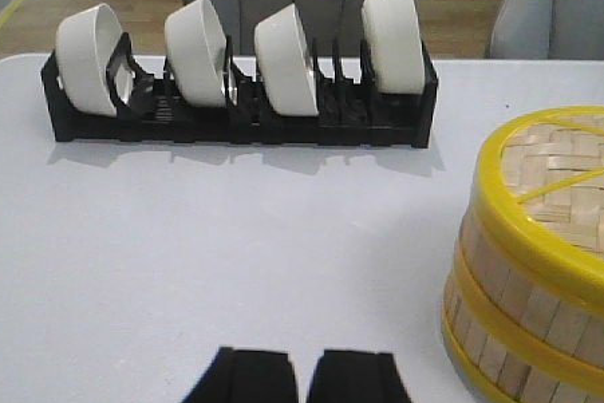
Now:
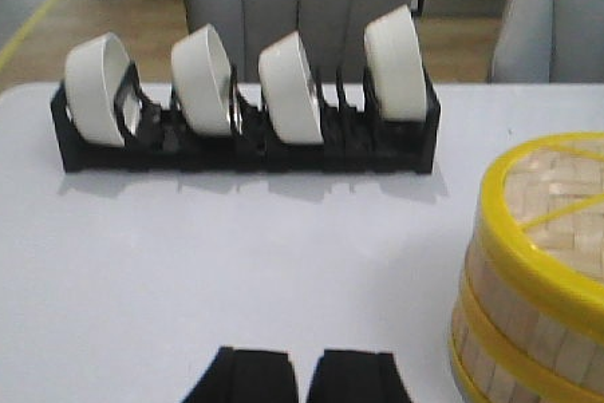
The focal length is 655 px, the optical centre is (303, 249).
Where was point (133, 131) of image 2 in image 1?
[125, 101]
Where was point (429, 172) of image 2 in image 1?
[425, 144]
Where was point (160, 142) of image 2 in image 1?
[152, 112]
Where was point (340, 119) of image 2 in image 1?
[336, 92]
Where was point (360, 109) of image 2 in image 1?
[357, 81]
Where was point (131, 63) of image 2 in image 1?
[124, 34]
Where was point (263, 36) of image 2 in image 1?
[259, 9]
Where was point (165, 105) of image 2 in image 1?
[158, 75]
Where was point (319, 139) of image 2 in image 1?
[315, 111]
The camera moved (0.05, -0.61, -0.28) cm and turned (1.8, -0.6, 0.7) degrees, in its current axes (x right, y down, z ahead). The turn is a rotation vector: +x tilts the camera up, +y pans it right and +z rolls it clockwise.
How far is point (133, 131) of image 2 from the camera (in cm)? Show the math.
Same point in image 1: (125, 101)
Lens distortion: small
Without the rotation = (125, 101) rotated by (-1.8, 0.6, -0.7) degrees = (132, 125)
Shift in y = 125 - 131 = -6 px, too small to triangulate
Estimated depth ~ 72.3 cm
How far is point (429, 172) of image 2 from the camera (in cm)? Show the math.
Same point in image 1: (425, 144)
Lens distortion: small
Without the rotation = (425, 144) rotated by (-1.8, 0.6, -0.7) degrees = (430, 163)
Shift in y = 163 - 172 = -9 px, too small to triangulate
Estimated depth ~ 72.5 cm
